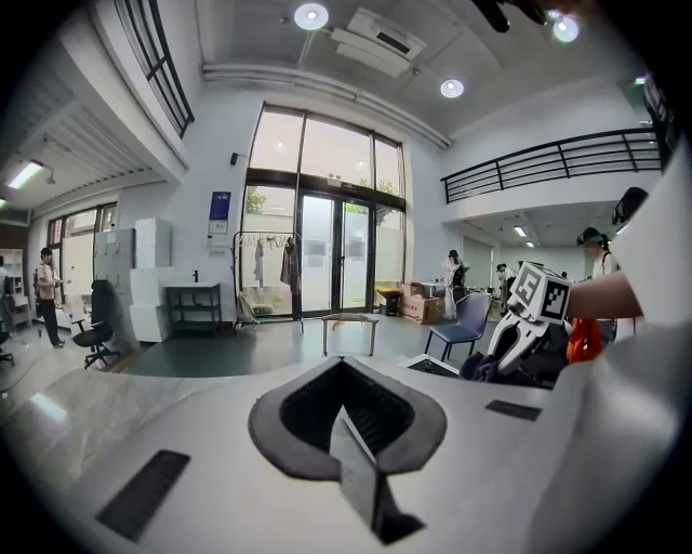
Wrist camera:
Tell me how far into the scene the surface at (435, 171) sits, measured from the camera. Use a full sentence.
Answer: Judging by eye, the surface at (435, 171) is 349 cm from the camera.
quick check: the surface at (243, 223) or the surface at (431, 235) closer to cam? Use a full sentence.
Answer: Weighing the surface at (243, 223) against the surface at (431, 235) for camera distance, the nearer is the surface at (243, 223).
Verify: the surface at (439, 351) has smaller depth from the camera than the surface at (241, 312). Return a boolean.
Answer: true
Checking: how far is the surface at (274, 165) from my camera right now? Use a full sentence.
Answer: The camera sees the surface at (274, 165) at a depth of 241 cm.
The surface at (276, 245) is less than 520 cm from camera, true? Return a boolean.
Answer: true
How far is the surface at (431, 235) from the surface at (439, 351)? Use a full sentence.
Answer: The actual distance between the surface at (431, 235) and the surface at (439, 351) is close to 282 cm.
